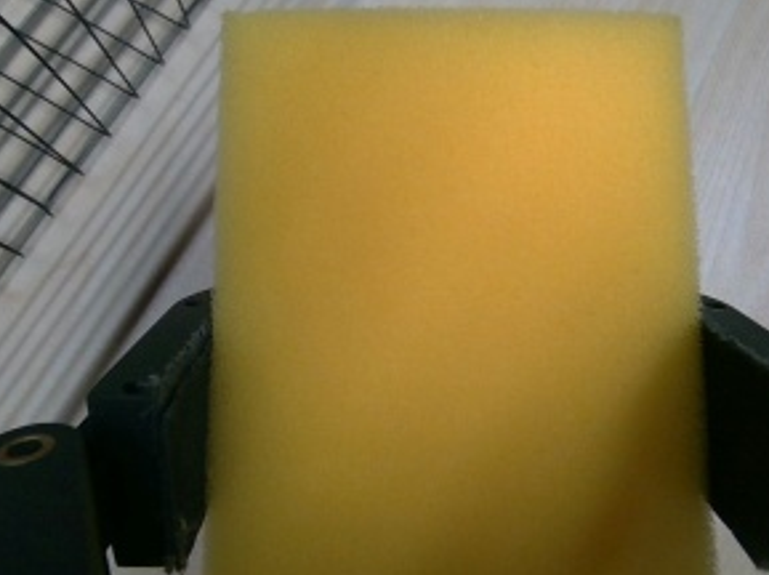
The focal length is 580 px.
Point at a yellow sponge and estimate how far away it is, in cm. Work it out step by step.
Pixel: (459, 456)
Edges: (216, 306), (695, 306)
Size in the image = 695 - 216 = 479 px
True size ≈ 6.7 cm
Depth = focal length × true size / size in the image = 580 × 6.7 / 479 = 8.1 cm
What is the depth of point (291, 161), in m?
0.076
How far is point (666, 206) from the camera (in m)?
0.080
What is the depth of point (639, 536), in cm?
7.6
